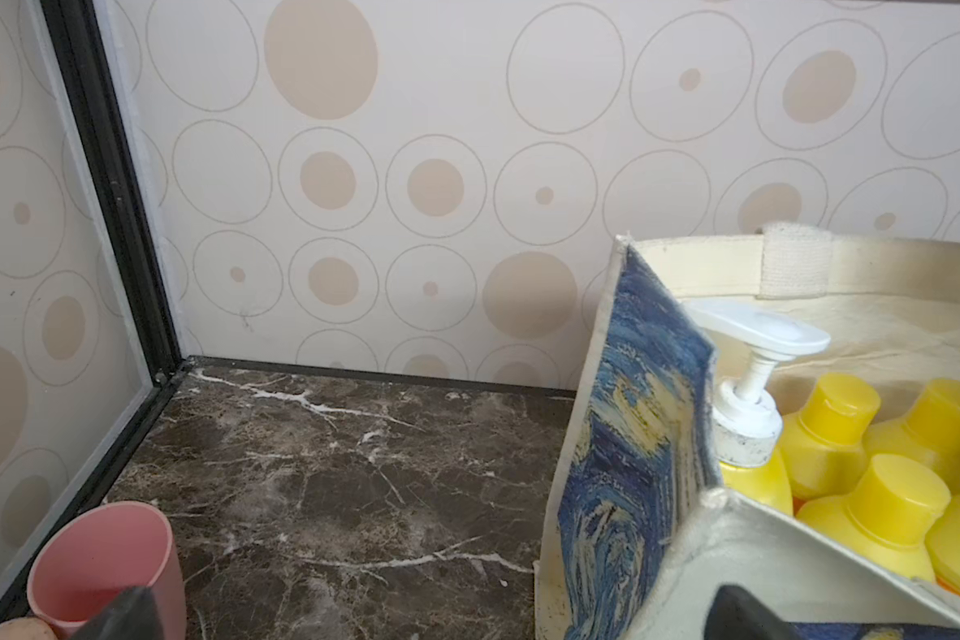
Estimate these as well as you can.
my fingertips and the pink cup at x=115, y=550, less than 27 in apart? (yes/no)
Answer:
yes
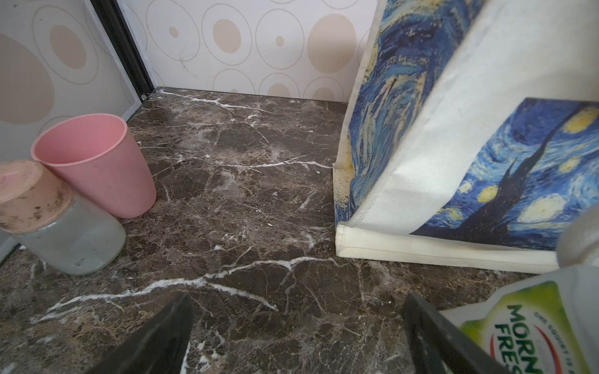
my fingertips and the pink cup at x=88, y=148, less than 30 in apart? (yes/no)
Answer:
yes
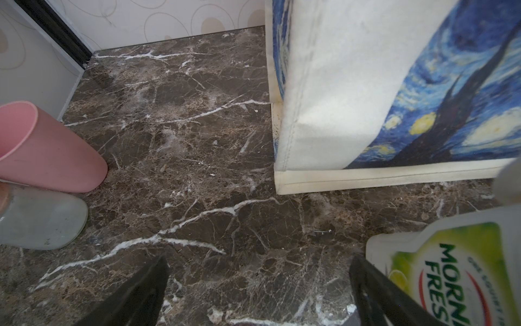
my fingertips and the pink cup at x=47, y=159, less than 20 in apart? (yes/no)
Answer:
yes
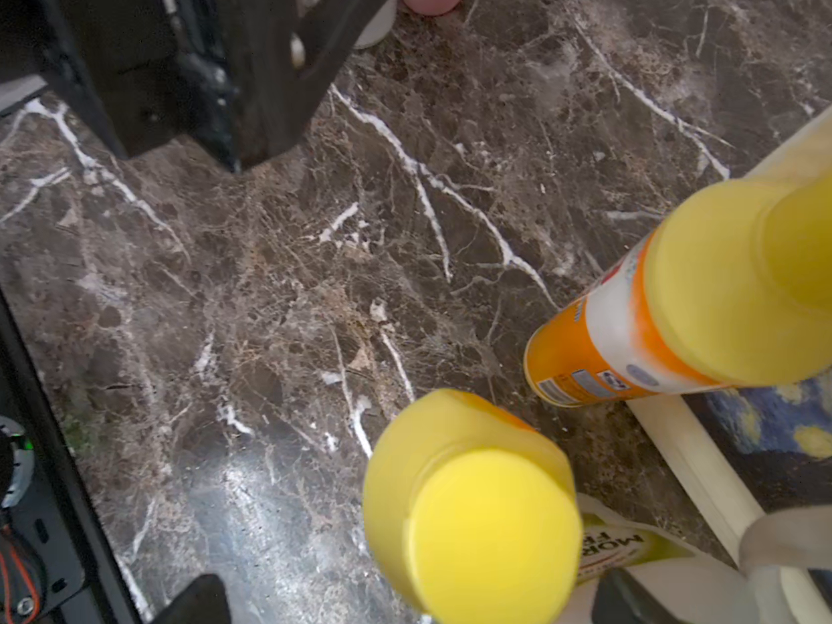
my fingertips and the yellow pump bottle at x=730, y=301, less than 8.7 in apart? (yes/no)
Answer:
yes
